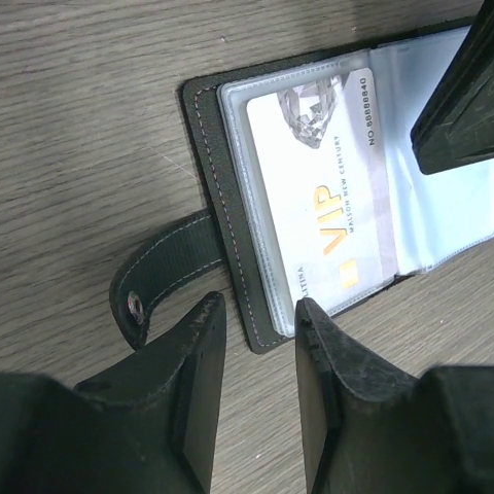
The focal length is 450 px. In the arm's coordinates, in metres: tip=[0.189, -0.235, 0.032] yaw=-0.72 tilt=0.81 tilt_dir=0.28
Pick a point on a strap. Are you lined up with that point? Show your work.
Strap: pixel (182, 252)
Spot straight below the gripper: (240, 292)
Gap right in the picture ≈ -0.020 m
Gap up in the picture ≈ 0.015 m
Picture right, in the arm's axes = (cos(yaw), sin(yaw)) = (cos(-0.72), sin(-0.72)) = (0.752, -0.659)
Picture up, in the arm's axes = (-sin(yaw), cos(yaw)) = (0.659, 0.752)
Move = gap right × picture right + gap up × picture up = -0.020 × (0.752, -0.659) + 0.015 × (0.659, 0.752) = (-0.005, 0.024) m
New position = tip + move = (0.189, -0.235) + (-0.005, 0.024) = (0.184, -0.211) m
Distance to move = √((-0.005)² + 0.024²) = 0.025 m
Lined up (within 0.02 m)? 0.025 ≥ 0.02, so no
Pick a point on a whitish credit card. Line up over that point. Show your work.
Whitish credit card: pixel (315, 126)
Spot straight below the gripper: (240, 292)
Gap right in the picture ≈ 0.027 m
Gap up in the picture ≈ 0.058 m
Picture right, in the arm's axes = (cos(yaw), sin(yaw)) = (cos(-0.72), sin(-0.72)) = (0.752, -0.659)
Picture up, in the arm's axes = (-sin(yaw), cos(yaw)) = (0.659, 0.752)
Move = gap right × picture right + gap up × picture up = 0.027 × (0.752, -0.659) + 0.058 × (0.659, 0.752) = (0.059, 0.026) m
New position = tip + move = (0.189, -0.235) + (0.059, 0.026) = (0.248, -0.209) m
Distance to move = √(0.059² + 0.026²) = 0.064 m
Lined up before moving (within 0.02 m)? 0.064 ≥ 0.02, so no
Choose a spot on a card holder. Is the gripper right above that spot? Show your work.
Card holder: pixel (218, 237)
Spot straight below the gripper: (240, 292)
Gap right in the picture ≈ -0.007 m
Gap up in the picture ≈ 0.020 m
Picture right, in the arm's axes = (cos(yaw), sin(yaw)) = (cos(-0.72), sin(-0.72)) = (0.752, -0.659)
Picture up, in the arm's axes = (-sin(yaw), cos(yaw)) = (0.659, 0.752)
Move = gap right × picture right + gap up × picture up = -0.007 × (0.752, -0.659) + 0.020 × (0.659, 0.752) = (0.008, 0.020) m
New position = tip + move = (0.189, -0.235) + (0.008, 0.020) = (0.197, -0.215) m
Distance to move = √(0.008² + 0.020²) = 0.022 m
Lined up (within 0.02 m)? 0.022 ≥ 0.02, so no
